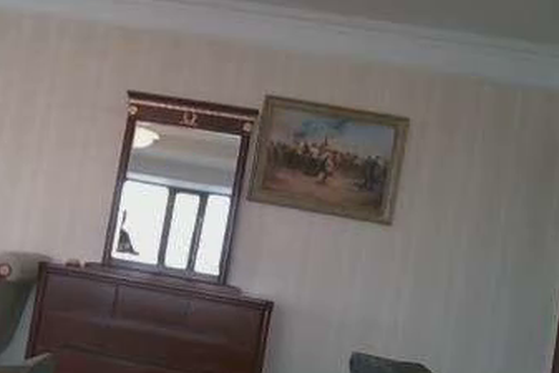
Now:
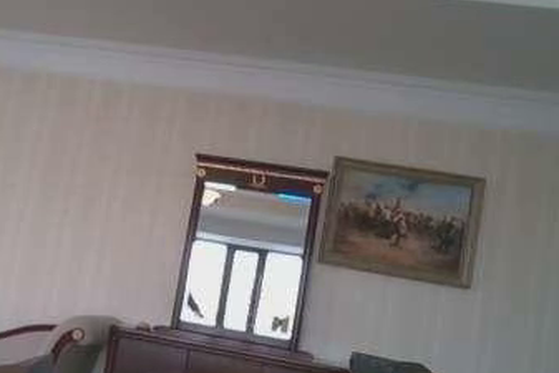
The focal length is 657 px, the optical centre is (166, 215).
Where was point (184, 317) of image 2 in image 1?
[115, 253]
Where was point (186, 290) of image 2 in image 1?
[117, 227]
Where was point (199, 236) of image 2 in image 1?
[130, 176]
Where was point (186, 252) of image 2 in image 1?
[117, 190]
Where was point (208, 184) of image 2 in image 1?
[139, 123]
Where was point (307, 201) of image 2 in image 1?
[237, 139]
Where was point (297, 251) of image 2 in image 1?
[226, 188]
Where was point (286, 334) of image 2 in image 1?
[214, 269]
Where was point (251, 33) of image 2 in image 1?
out of view
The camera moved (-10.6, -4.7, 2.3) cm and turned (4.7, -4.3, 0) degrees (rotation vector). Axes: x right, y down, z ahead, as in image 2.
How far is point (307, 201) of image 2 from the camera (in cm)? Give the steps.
Match in image 1: (237, 139)
Lens distortion: small
Corrected for the turn = (237, 139) rotated by (-4.7, 4.3, 0) degrees = (287, 193)
Disparity in x = 287 - 307 = -20 px
Pixels from centre = 287 - 166 = 121 px
Depth = (focal length × move right - pixels from centre × move ahead) / disparity = (657 × (-10.6) - 121 × 2.3) / (-20) = (-6964.2 - 278.3) / (-20) = -7242.5 / (-20) = 362.1 cm
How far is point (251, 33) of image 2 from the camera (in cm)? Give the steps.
Match in image 1: out of view, so can't triangulate
Depth by eye ≈ 340.5 cm
